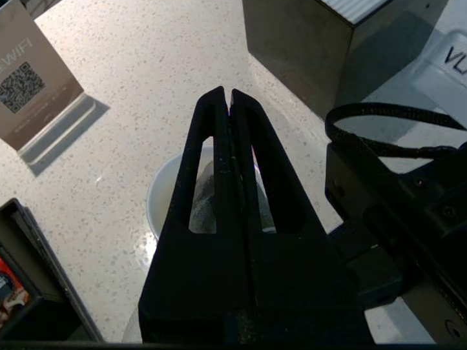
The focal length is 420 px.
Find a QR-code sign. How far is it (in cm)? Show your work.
Position in the image: (14, 92)
Edge pixels: (2, 102), (36, 73)
Span in pixels = √((36 - 2)² + (102 - 73)²) = 45 px
Physical span ≈ 4.2 cm
Depth = focal length × physical span / span in pixels = 420 × 4.2 / 45 = 39.2 cm
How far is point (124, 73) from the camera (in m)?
0.49
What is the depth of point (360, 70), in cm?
35.5
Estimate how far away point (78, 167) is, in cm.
44.6
